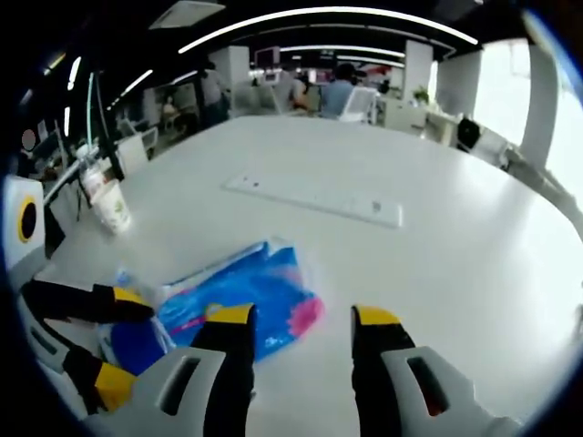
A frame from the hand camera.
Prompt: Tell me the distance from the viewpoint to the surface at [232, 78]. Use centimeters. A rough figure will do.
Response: Roughly 340 centimeters.

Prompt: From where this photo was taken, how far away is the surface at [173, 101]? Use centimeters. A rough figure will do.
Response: 304 centimeters, roughly.

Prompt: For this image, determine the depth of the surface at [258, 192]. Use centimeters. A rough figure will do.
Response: Depth: 31 centimeters.

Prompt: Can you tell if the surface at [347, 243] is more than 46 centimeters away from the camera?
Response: no

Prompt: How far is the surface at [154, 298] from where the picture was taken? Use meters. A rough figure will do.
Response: It's about 0.15 meters away.

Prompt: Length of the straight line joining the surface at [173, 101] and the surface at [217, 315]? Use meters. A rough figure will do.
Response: About 4.97 meters.

